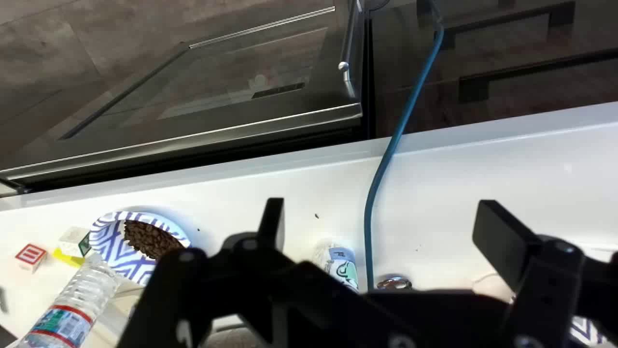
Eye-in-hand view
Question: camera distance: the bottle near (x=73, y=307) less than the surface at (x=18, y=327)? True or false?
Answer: true

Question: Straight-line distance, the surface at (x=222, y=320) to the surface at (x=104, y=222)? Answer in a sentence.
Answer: It's about 26.7 cm.

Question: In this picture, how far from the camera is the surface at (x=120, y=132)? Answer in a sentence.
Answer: It's 57.3 cm away.

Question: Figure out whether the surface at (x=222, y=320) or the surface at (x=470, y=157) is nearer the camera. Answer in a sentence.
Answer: It looks like the surface at (x=470, y=157) is nearer.

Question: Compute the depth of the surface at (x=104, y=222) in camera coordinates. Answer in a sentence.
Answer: It's 48.8 cm away.

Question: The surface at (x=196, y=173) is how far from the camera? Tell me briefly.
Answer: 45.1 cm from the camera.

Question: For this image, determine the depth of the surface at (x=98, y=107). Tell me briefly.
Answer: Approximately 80.0 cm.

